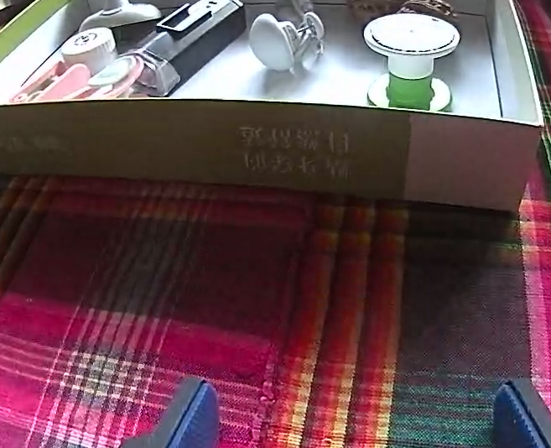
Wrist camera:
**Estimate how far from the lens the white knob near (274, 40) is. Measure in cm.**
20.4 centimeters

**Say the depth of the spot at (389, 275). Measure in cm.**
14.4 centimeters

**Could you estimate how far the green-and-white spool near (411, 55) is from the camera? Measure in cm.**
16.2 centimeters

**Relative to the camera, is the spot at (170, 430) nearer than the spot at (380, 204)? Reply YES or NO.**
YES

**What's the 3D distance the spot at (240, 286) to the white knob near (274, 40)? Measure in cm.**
10.9 centimeters

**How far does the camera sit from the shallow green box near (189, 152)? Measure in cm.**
16.4 centimeters

